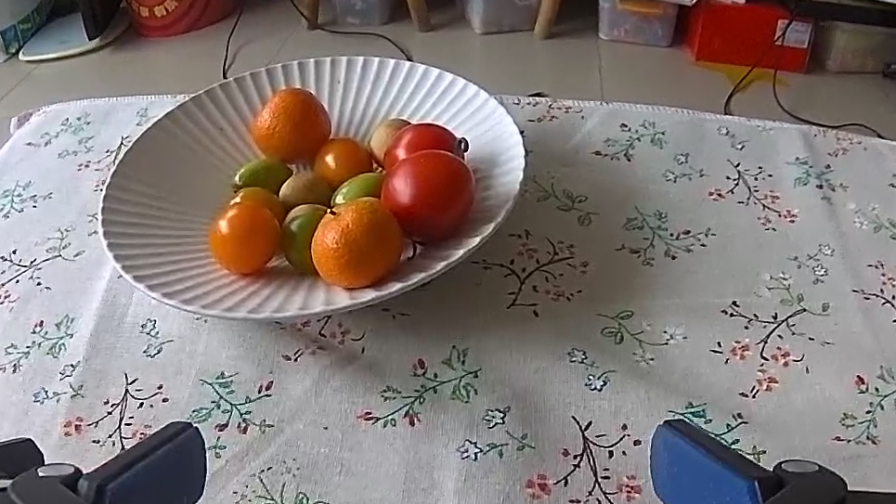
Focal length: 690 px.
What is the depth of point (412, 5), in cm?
120.3
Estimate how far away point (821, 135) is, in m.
0.397
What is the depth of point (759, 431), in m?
0.251
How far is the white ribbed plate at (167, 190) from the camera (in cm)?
32.7
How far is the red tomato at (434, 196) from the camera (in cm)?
29.1
